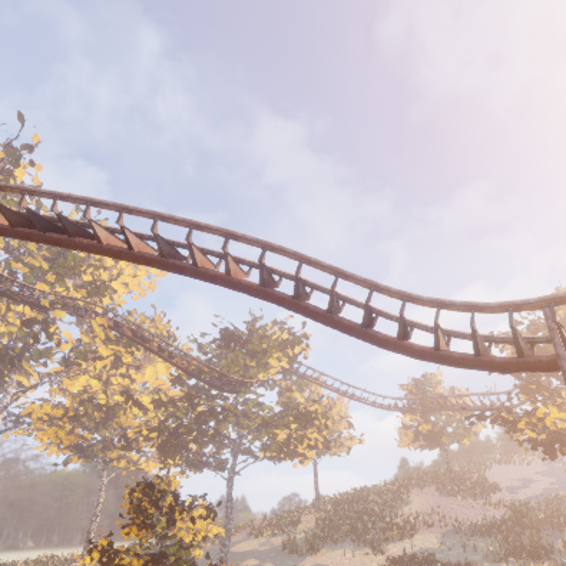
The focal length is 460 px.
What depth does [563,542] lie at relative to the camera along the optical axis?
2704 centimetres

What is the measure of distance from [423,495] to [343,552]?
15687 millimetres

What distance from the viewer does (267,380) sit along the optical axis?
40941 millimetres

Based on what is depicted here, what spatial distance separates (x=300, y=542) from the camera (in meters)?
40.1

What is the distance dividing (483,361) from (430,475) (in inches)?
1972

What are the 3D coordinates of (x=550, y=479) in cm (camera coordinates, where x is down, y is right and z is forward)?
(2100, 2860, 4595)

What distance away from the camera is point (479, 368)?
9386 millimetres

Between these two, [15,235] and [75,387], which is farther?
[75,387]

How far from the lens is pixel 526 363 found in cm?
879

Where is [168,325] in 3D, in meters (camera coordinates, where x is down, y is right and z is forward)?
(4.53, -11.44, 48.15)

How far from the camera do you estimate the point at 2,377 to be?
45178 millimetres

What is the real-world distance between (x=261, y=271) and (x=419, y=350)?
13.3 feet

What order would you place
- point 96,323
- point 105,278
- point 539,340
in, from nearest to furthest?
point 539,340, point 96,323, point 105,278

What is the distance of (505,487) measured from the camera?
147ft

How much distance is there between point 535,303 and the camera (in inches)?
323

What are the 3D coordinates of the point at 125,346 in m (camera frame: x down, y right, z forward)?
(5.54, -13.29, 40.81)

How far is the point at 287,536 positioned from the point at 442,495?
1716 centimetres

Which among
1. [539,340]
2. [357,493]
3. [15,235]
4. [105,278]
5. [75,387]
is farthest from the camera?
[357,493]

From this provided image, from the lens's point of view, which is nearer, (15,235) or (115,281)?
(15,235)

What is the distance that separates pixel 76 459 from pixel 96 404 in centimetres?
1028

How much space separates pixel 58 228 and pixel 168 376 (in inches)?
1412

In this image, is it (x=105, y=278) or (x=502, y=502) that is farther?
(x=105, y=278)

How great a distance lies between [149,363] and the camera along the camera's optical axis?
4731 centimetres
